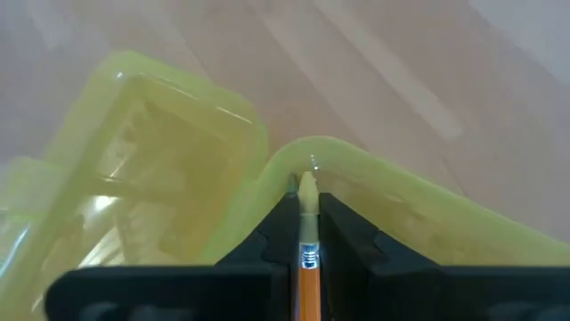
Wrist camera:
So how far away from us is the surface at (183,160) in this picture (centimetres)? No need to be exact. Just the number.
17

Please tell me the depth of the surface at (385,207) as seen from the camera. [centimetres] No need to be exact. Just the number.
13

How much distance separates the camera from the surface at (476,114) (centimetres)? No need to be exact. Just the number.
14

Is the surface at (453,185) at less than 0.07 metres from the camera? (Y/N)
N.

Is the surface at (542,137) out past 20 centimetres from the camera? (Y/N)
N.

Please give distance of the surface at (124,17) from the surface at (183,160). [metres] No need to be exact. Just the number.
0.13

